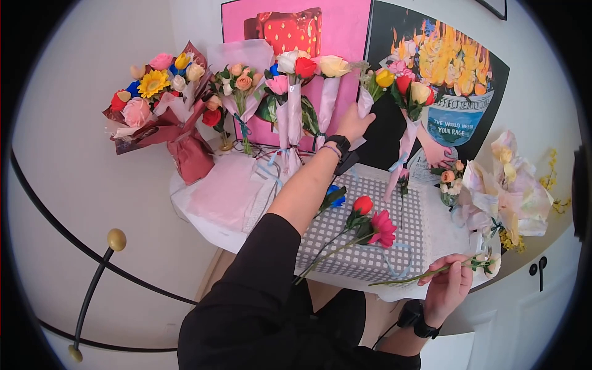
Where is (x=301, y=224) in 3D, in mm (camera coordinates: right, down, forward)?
(5, 52, 317)

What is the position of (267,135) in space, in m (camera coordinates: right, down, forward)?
(-0.118, -0.223, 0.691)

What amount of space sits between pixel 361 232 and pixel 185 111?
581mm

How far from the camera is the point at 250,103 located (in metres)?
0.549

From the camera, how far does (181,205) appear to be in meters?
0.550

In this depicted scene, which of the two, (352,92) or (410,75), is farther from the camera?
(352,92)

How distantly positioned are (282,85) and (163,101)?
1.003 feet

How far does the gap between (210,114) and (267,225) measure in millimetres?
461

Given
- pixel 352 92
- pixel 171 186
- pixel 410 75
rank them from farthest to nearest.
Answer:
pixel 171 186 > pixel 352 92 > pixel 410 75

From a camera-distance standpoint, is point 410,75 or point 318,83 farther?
point 318,83

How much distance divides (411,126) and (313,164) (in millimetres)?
300

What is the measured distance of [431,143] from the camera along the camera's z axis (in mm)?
490

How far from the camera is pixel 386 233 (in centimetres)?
43.1

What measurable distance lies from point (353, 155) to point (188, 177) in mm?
552

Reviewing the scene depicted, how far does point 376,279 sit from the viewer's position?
1.533 feet

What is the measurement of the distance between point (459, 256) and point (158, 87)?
0.701 meters

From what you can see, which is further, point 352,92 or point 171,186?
point 171,186

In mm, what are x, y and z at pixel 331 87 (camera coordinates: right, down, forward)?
(86, -275, 430)

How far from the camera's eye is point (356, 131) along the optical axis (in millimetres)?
406

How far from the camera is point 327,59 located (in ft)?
1.157

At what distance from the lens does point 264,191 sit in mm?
577

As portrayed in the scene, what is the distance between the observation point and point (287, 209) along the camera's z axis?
30.2 centimetres

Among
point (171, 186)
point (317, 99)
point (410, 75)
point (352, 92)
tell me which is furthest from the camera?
point (171, 186)
